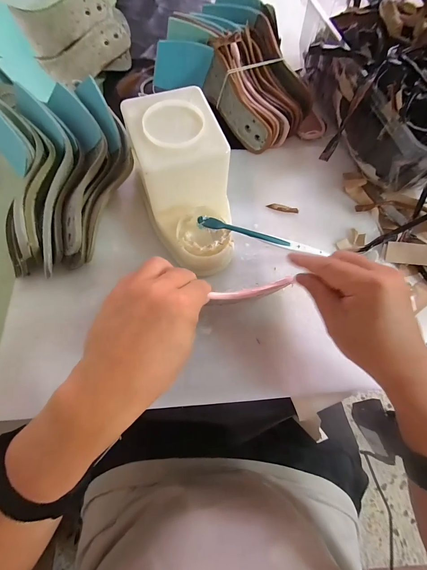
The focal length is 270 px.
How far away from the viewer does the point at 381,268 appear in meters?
0.233

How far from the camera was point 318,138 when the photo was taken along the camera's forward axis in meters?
0.448

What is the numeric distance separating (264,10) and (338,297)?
0.483 m

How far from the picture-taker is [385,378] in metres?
0.229

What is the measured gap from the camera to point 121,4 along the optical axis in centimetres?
56.1

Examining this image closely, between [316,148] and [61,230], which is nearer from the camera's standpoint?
[61,230]

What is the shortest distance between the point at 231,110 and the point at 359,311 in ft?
1.175

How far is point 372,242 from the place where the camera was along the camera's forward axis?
14.56 inches

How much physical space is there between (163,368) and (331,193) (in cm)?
35.6

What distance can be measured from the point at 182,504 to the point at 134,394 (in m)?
0.217

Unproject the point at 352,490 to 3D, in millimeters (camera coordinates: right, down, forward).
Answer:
(235, 348, 449)

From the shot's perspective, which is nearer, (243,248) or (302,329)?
(302,329)

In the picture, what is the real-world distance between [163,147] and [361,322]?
10.11 inches

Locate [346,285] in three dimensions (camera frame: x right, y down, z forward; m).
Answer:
(0.118, 0.001, 0.234)

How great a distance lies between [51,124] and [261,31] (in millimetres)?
355

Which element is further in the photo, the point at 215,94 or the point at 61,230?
the point at 215,94

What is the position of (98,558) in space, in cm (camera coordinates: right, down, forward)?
(-14.7, 34.9, 33.9)

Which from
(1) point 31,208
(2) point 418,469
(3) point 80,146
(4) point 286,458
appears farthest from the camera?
(4) point 286,458

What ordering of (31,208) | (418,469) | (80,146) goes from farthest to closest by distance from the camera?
(80,146) → (31,208) → (418,469)

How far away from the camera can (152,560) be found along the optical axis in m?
0.269

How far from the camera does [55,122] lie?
0.330 meters

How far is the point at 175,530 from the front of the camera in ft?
0.952

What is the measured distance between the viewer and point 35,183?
0.321m
